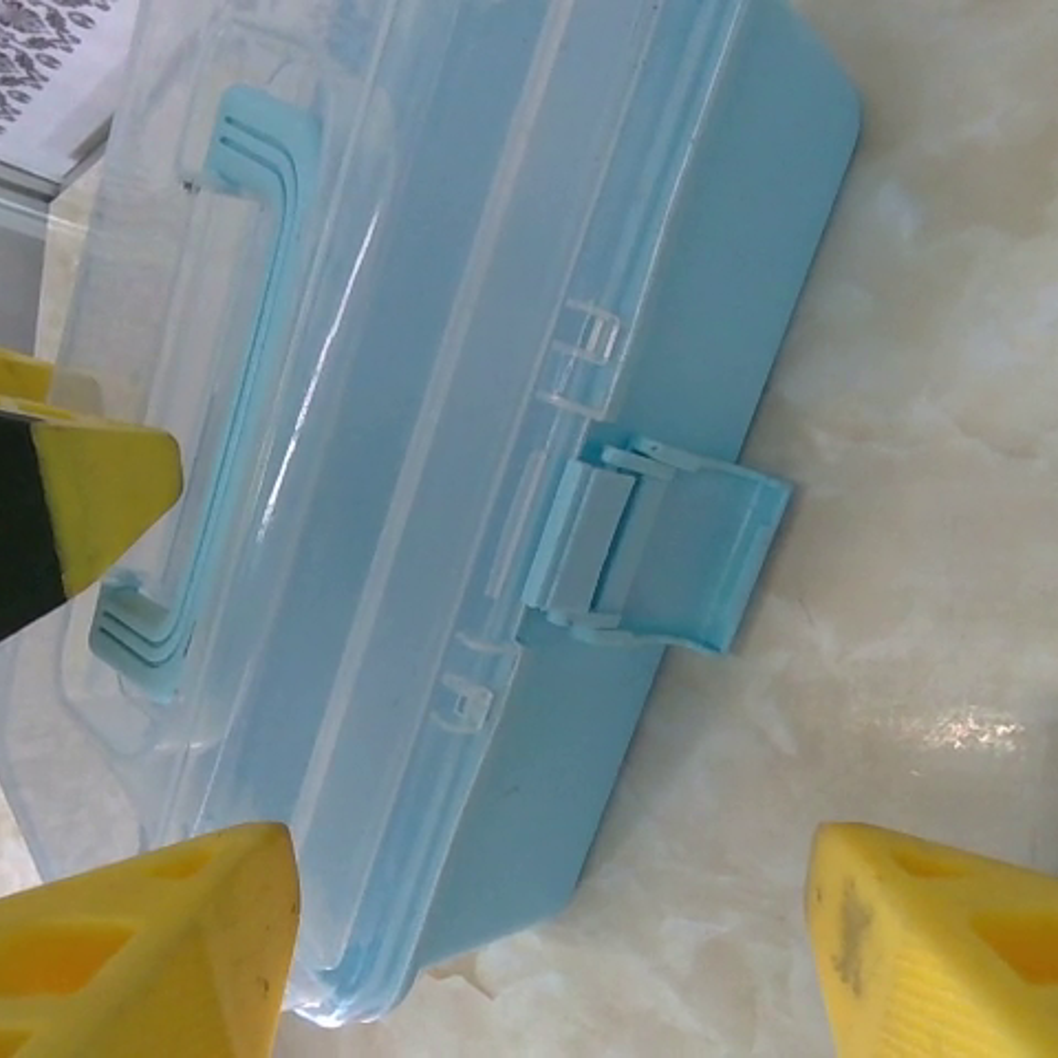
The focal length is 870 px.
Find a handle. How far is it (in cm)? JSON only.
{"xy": [265, 144], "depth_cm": 19.0}
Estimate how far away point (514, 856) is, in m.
0.22
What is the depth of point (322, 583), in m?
0.17
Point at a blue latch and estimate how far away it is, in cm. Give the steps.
Location: (657, 538)
Edge pixels: (622, 645), (686, 453)
Size in pixels = sqrt((686 - 622)^2 + (645 - 453)^2) = 202 px
Physical size ≈ 4.5 cm
Distance from the camera = focal length * physical size / size in pixels = 870 * 4.5 / 202 = 19.4 cm
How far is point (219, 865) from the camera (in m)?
0.08
